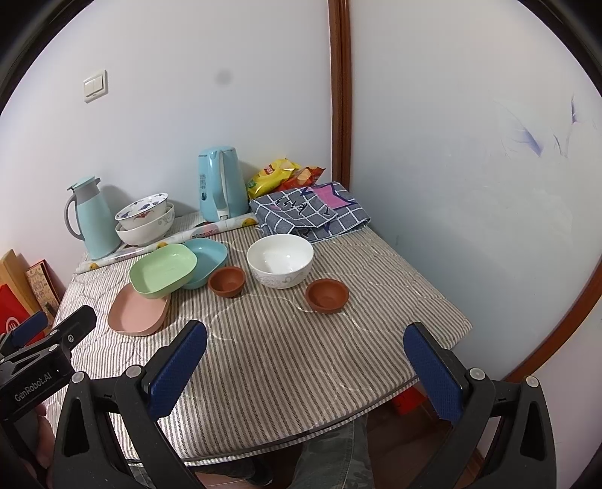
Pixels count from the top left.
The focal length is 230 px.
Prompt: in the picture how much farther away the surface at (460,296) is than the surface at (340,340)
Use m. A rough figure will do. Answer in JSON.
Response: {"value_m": 0.14}

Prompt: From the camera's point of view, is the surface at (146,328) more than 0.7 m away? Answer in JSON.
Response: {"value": false}

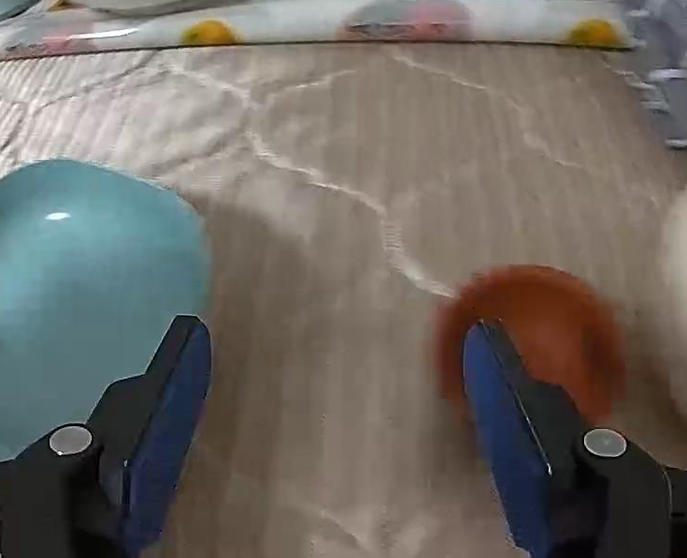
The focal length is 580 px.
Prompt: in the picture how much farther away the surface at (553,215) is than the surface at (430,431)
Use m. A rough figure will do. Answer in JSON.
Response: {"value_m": 0.05}

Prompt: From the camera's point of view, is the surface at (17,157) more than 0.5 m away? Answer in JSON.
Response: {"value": false}

